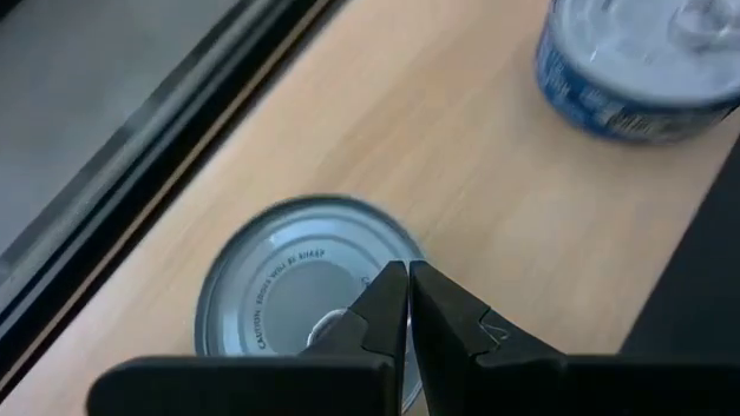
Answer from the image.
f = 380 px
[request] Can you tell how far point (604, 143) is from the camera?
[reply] about 0.156m
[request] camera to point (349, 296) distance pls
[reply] about 0.129m
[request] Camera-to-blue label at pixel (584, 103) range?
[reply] about 0.152m
